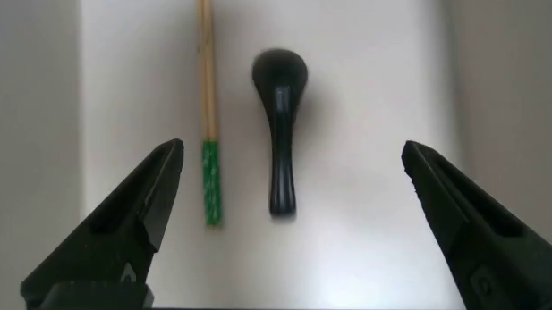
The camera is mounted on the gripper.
Can you tell how far pixel column 391, row 219 is from the camera?
(A) 9.7 inches
(B) 4.9 inches
(A)
Estimate how far from the lens pixel column 371, row 126 is.
(A) 17.4 inches
(B) 9.8 inches
(C) 3.1 inches
(D) 5.5 inches
(B)
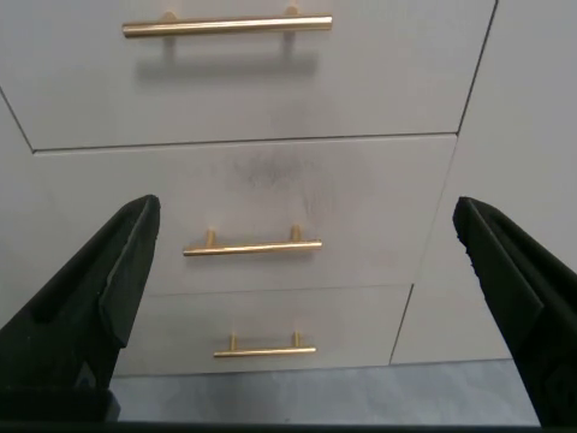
Can you tell how far pixel column 422, row 47 is from the camera?
(A) 29.9 inches
(B) 20.0 inches
(C) 44.7 inches
(D) 13.3 inches
(D)
Estimate how far from the lens pixel column 220, row 187 is.
(A) 10.7 inches
(B) 16.6 inches
(C) 25.5 inches
(D) 7.0 inches
(B)
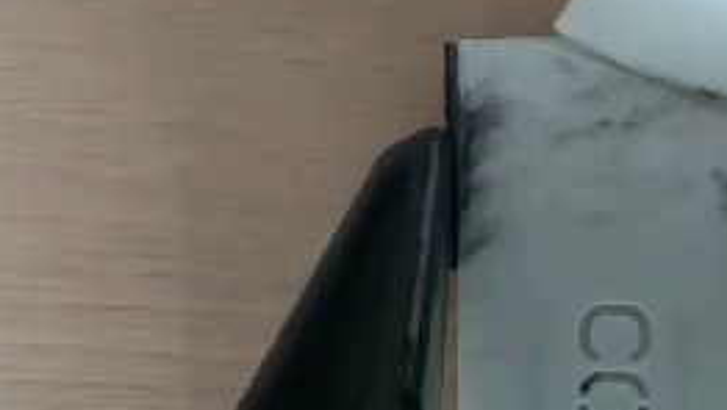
Can you tell how far pixel column 639, row 247 is from the camera?
(A) 13.5 inches
(B) 4.5 inches
(C) 2.6 inches
(D) 7.8 inches
(B)
Estimate how far from the lens pixel column 653, row 311 is.
(A) 2.9 inches
(B) 4.4 inches
(B)
